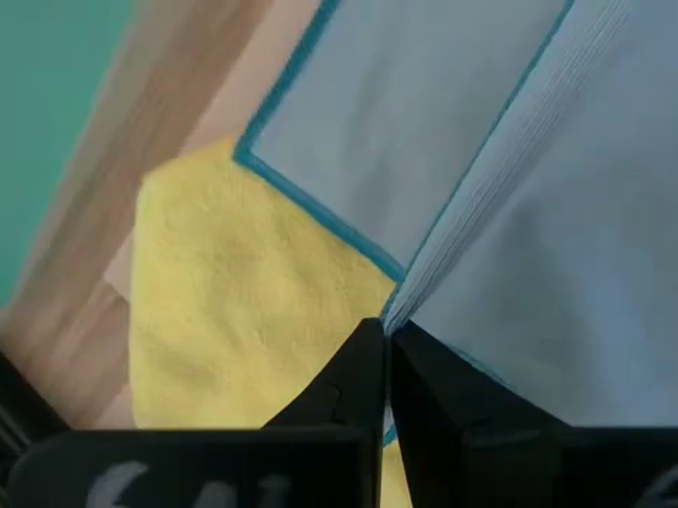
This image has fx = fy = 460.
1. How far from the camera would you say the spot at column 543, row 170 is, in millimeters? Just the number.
140
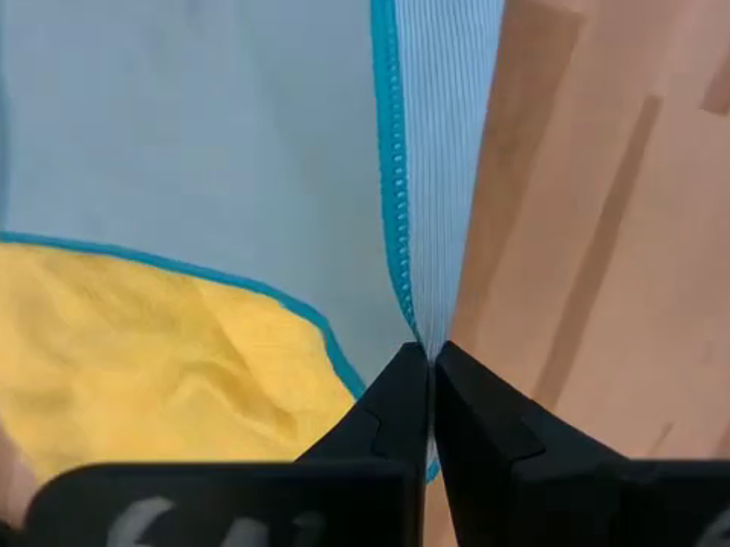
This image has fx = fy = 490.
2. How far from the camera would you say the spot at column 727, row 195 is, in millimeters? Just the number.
255
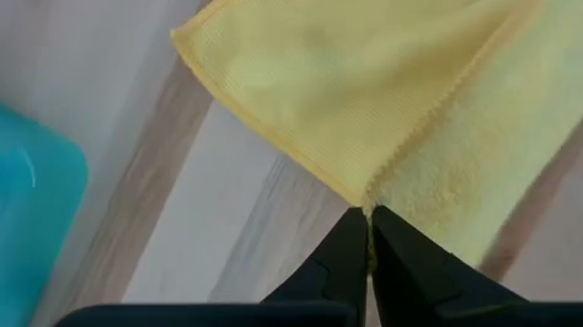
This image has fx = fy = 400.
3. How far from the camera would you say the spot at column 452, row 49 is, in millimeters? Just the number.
178
